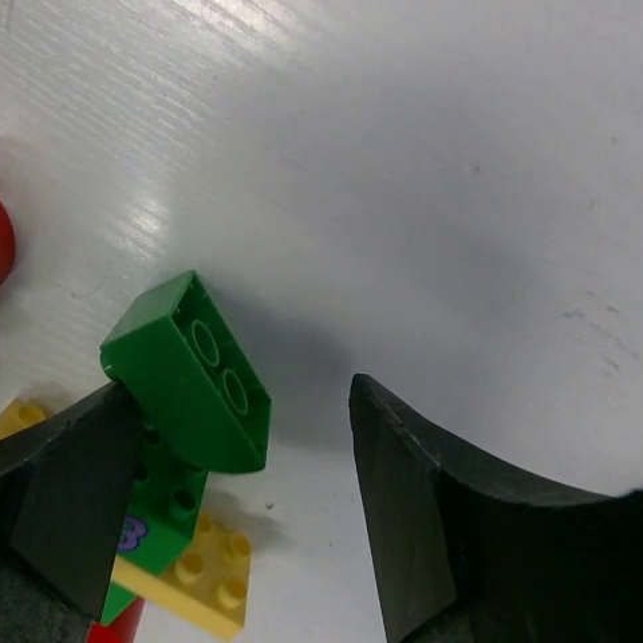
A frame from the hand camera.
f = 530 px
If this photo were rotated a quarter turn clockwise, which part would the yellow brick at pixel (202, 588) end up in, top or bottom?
top
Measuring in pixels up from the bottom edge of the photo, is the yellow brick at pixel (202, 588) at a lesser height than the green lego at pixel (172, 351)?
yes
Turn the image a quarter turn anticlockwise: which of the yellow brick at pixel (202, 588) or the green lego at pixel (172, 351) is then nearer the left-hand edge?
the green lego
